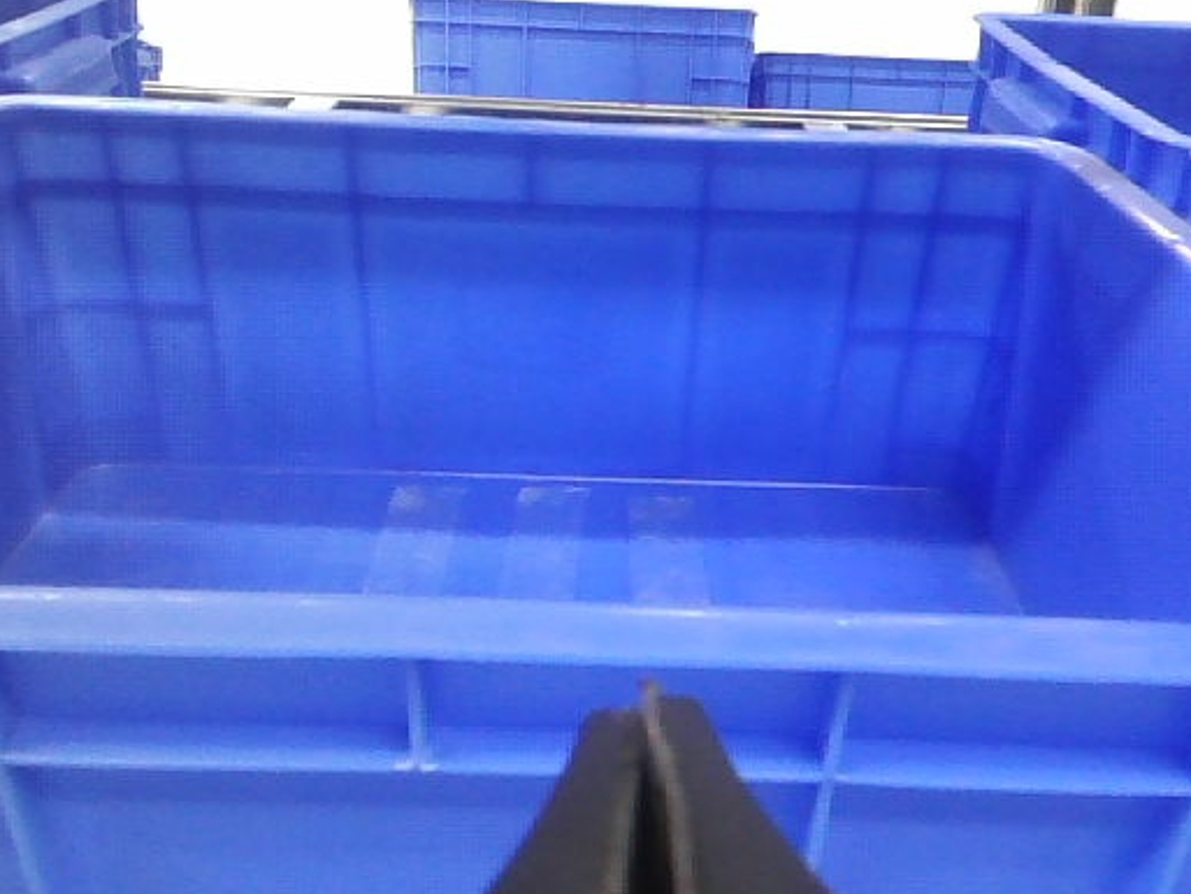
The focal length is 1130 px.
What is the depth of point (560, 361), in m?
0.450
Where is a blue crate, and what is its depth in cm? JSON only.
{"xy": [477, 45], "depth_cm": 107.4}
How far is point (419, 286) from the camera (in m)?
0.434
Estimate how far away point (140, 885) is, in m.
0.198
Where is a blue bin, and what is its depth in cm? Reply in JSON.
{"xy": [333, 447], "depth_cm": 46.7}
